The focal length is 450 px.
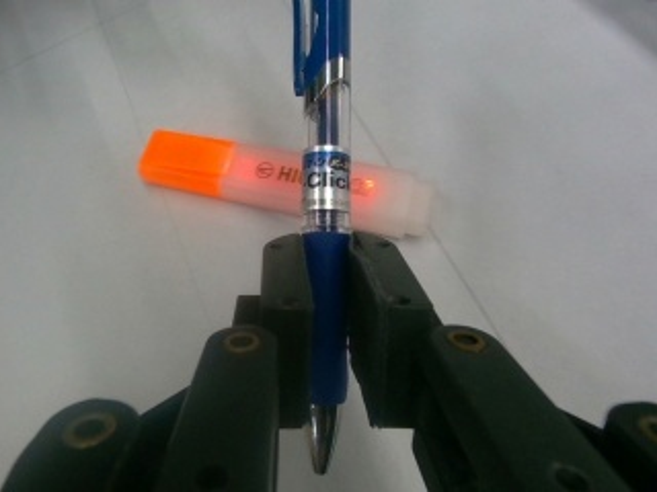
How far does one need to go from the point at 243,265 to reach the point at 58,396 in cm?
8.8

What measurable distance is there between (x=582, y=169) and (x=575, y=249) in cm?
3.2

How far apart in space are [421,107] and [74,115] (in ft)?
0.549

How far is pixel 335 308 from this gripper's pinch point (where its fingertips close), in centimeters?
2.4

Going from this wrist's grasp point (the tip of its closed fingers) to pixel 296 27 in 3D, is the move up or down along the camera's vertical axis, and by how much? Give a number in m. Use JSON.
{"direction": "up", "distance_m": 0.059}

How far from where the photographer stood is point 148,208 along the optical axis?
18.8cm

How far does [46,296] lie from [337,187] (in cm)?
15.4

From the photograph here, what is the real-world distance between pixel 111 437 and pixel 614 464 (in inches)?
2.43

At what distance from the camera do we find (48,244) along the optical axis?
0.188 m

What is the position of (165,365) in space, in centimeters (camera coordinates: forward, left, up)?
(16.4, 6.2, -4.6)

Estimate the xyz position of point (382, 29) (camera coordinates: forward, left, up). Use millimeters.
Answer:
(208, -25, 100)

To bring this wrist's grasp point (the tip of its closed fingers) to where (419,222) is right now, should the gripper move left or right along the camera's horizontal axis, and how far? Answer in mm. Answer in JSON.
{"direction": "right", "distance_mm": 34}

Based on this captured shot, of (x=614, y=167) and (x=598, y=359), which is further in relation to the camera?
(x=614, y=167)

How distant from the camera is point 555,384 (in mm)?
150

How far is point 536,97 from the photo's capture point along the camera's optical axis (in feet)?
0.613

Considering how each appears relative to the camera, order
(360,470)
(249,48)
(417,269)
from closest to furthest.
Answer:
(360,470) → (417,269) → (249,48)

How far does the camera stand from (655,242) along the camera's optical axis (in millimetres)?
162

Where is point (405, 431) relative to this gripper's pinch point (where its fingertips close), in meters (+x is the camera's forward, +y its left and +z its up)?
(0.037, -0.027, -0.053)

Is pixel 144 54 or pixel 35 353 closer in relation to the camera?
pixel 35 353

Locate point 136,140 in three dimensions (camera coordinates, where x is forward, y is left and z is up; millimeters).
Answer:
(202, 91, 50)

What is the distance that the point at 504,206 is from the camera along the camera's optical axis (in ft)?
0.566

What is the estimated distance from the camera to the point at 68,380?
165mm

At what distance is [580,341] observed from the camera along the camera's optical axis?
0.154m

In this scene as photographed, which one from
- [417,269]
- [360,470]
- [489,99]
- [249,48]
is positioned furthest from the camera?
[249,48]

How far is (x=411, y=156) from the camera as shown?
18.4 centimetres

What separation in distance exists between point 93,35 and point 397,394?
25.2 cm

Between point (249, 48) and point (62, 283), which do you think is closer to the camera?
point (62, 283)
